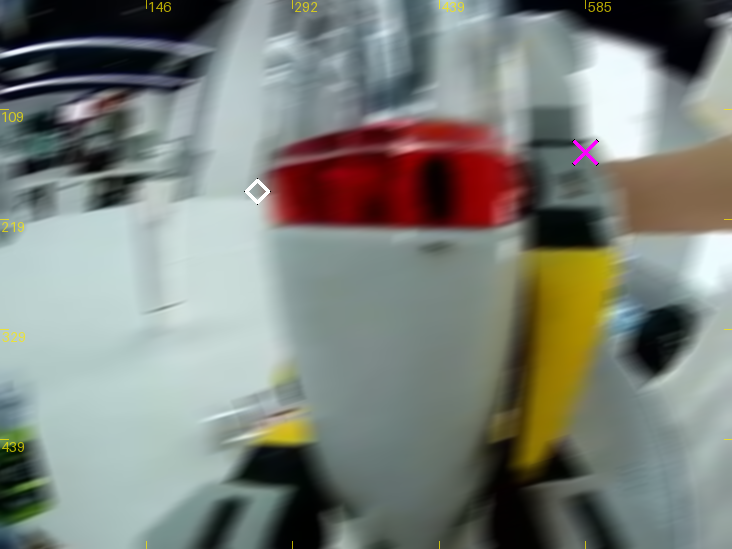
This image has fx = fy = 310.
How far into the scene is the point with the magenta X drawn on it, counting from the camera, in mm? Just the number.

95

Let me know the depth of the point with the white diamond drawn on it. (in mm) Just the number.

2996

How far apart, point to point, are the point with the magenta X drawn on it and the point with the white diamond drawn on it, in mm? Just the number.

3260

